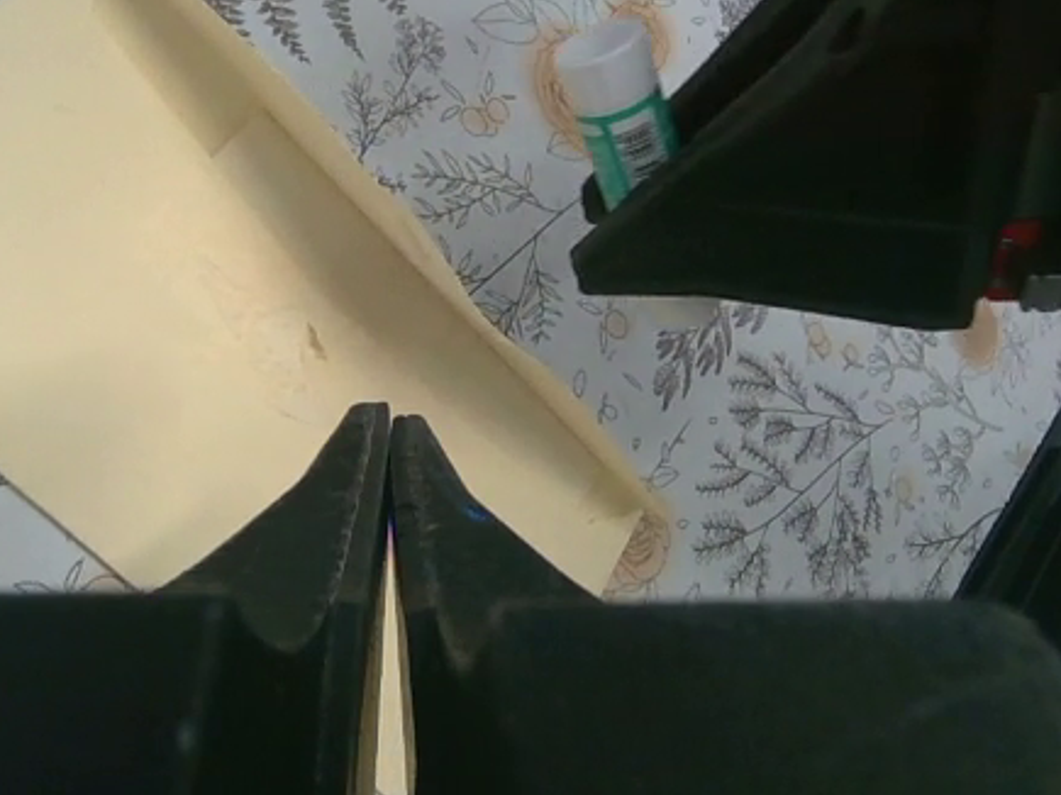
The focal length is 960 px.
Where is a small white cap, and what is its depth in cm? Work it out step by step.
Pixel: (608, 74)
Opposite edges: (564, 88), (652, 48)
Size in pixels = √((652 − 564)² + (88 − 48)²) = 97 px
Actual size ≈ 2.0 cm
Distance from the camera = focal length × actual size / size in pixels = 960 × 2.0 / 97 = 19.8 cm
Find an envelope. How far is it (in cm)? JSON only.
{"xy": [84, 228], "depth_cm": 22.0}
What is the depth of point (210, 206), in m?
0.238
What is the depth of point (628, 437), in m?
0.292
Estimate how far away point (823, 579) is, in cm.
32.4
